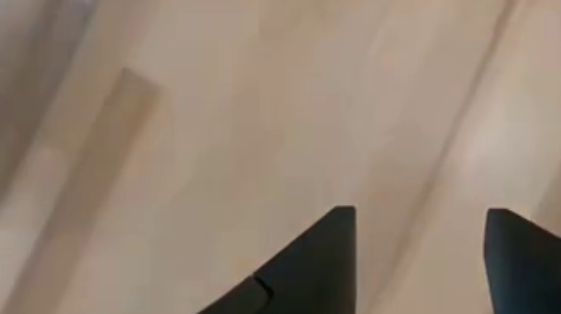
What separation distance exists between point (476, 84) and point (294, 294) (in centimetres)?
22.4

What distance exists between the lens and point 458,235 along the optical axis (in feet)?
0.879

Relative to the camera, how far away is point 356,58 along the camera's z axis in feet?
0.899

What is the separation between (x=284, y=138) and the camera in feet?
0.918

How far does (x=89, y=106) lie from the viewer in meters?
0.293

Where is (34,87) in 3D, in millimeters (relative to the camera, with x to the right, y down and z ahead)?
(-121, -35, 296)

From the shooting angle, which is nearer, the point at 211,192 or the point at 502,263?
the point at 502,263

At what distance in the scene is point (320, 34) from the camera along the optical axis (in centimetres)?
27.6

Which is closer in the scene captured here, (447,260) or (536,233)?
(536,233)

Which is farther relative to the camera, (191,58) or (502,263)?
(191,58)

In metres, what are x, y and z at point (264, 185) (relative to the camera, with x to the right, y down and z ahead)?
(-0.007, 0.014, 0.282)

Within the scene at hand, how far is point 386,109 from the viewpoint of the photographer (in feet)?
0.893

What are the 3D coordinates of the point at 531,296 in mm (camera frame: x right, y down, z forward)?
(38, 21, 79)

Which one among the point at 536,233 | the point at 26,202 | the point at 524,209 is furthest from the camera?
the point at 26,202

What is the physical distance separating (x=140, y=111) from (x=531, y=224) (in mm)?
231

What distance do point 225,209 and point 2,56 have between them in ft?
0.443

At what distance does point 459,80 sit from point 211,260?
0.154 metres

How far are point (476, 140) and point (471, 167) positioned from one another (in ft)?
0.046

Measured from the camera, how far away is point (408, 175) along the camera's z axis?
271 millimetres

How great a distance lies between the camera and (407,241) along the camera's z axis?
272 mm

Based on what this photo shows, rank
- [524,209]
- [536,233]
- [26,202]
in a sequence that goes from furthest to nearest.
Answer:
[26,202]
[524,209]
[536,233]

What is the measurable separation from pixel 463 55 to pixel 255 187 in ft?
0.407

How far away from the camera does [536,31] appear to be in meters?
0.260
